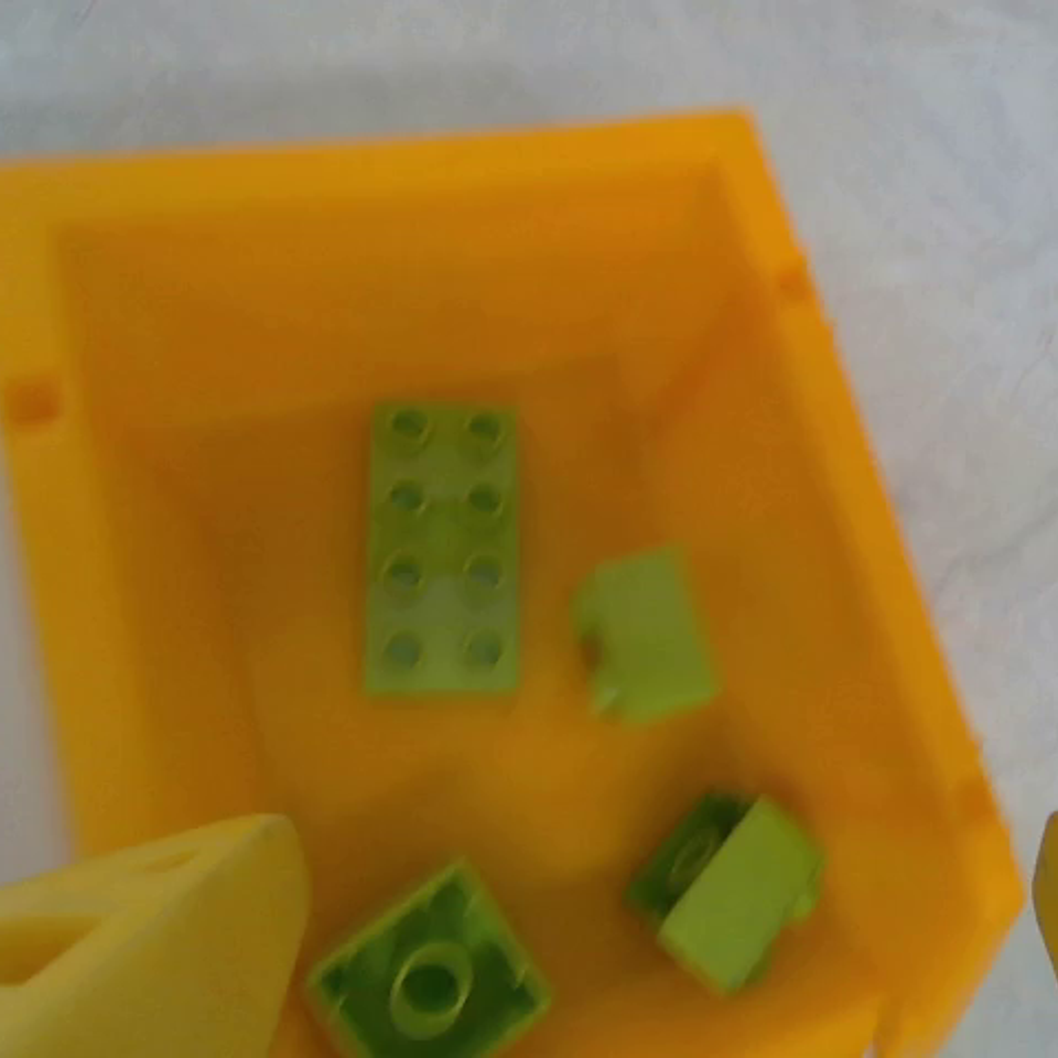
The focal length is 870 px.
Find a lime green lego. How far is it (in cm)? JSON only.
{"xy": [441, 549], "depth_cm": 18.2}
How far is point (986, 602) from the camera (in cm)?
23.2
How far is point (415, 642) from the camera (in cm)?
17.6
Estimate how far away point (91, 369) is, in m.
0.119
